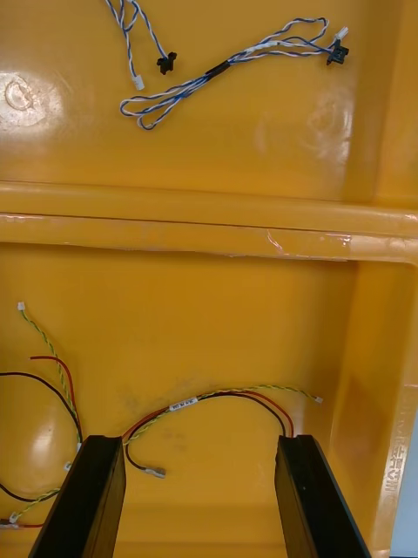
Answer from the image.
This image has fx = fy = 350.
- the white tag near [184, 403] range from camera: 10.8 inches
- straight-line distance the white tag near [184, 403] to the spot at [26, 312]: 5.5 inches
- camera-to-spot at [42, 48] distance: 8.7 inches
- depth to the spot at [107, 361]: 10.5 inches
